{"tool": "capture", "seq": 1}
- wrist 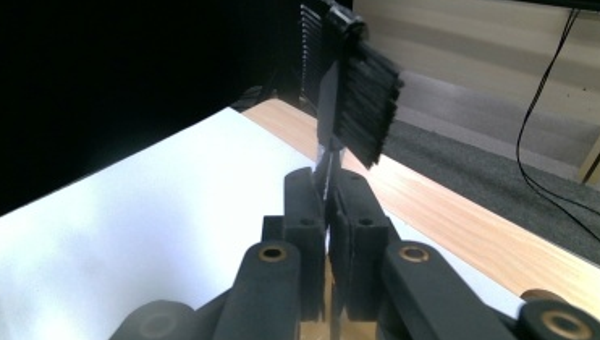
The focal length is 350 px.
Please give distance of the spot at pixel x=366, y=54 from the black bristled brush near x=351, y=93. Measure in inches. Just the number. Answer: 0.4
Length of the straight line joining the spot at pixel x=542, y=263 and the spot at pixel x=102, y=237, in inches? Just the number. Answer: 20.3
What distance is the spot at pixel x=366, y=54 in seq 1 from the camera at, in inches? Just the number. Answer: 2.8
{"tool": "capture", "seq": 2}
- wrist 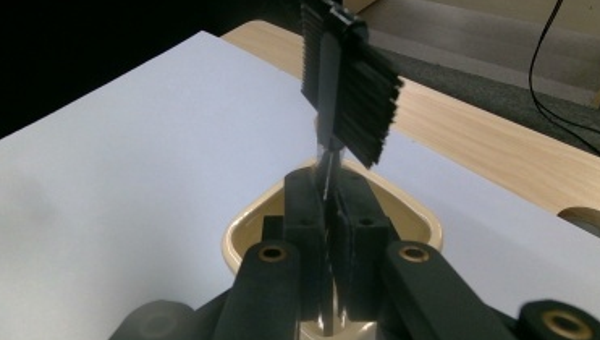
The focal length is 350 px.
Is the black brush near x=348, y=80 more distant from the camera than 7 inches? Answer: no
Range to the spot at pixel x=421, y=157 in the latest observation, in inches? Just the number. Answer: 12.9
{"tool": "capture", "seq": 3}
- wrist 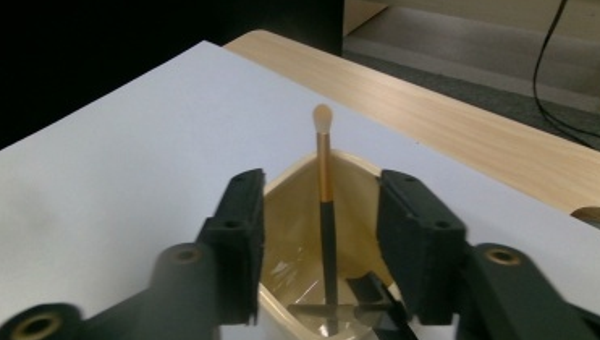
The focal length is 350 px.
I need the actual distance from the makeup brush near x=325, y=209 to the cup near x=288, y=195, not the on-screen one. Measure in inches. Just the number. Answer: 0.8
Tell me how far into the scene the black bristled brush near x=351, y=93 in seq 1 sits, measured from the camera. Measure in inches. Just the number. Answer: 3.0
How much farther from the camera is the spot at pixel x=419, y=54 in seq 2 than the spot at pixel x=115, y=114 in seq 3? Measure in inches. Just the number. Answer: 43.5
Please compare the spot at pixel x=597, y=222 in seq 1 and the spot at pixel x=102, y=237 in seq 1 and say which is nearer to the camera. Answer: spot at pixel x=102, y=237 in seq 1
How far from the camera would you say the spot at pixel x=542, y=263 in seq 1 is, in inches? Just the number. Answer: 15.0
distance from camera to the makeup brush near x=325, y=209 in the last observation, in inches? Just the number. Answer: 7.2
